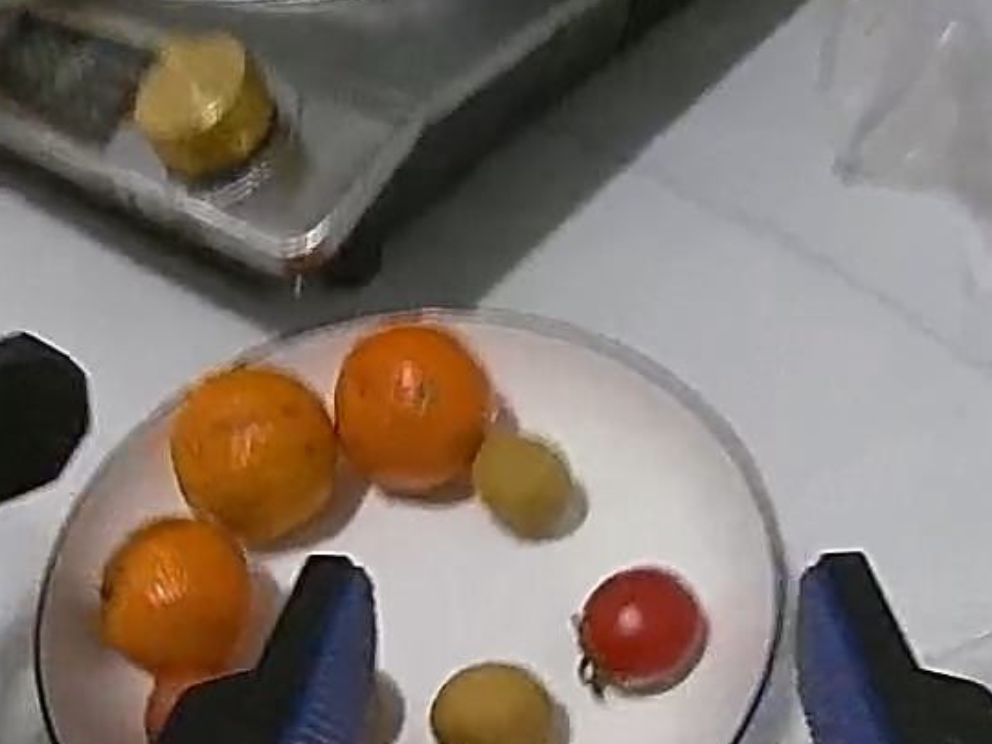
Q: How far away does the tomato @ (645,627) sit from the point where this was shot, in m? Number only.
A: 0.237
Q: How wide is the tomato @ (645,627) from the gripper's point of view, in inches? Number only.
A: 1.1
